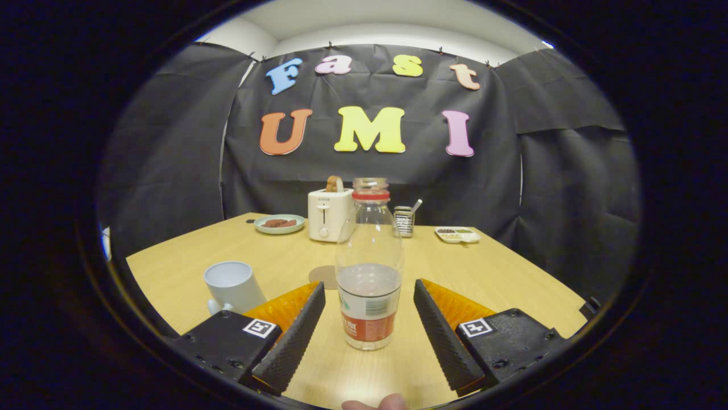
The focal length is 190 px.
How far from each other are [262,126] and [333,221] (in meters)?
0.880

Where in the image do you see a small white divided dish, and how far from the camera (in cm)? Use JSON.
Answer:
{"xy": [458, 233], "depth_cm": 59.4}

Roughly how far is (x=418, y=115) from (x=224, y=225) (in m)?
1.072

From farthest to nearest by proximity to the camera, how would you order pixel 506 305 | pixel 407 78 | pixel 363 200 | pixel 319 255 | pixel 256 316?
pixel 407 78 → pixel 319 255 → pixel 506 305 → pixel 363 200 → pixel 256 316

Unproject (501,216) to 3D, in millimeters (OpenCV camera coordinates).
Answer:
(720, 25, 831)

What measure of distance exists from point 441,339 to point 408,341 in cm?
15.4

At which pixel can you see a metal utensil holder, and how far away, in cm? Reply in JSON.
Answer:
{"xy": [404, 221], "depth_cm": 62.3}

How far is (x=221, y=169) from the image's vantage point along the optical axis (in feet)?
2.839

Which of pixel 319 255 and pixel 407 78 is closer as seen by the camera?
pixel 319 255

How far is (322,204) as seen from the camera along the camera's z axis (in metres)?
0.510

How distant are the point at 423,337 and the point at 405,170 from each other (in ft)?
2.510

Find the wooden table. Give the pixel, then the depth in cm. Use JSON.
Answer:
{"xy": [500, 273], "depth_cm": 32.9}

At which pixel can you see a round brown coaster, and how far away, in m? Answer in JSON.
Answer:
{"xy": [323, 277], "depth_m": 0.327}

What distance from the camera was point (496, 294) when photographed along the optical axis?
0.256m

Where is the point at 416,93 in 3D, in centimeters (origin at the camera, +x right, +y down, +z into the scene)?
(25.7, -74.0, 79.7)

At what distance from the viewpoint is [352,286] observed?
135 millimetres

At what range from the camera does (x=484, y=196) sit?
822mm

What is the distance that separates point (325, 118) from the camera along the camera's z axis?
2.729ft

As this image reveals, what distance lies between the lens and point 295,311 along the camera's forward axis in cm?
9.5

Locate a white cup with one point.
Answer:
(232, 287)

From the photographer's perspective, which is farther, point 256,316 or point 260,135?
point 260,135

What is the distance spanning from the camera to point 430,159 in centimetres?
81.0

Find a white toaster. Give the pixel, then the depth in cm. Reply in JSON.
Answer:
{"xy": [329, 215], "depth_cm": 51.0}
